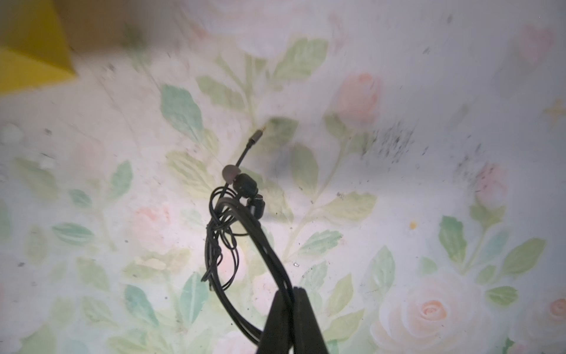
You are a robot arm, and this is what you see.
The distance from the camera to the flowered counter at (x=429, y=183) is 195 mm.
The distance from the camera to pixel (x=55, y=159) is 175 mm.
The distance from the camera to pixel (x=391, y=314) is 210 mm.
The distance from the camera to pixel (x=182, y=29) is 167 mm.
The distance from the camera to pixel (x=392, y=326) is 212 mm.
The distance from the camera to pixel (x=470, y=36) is 180 mm.
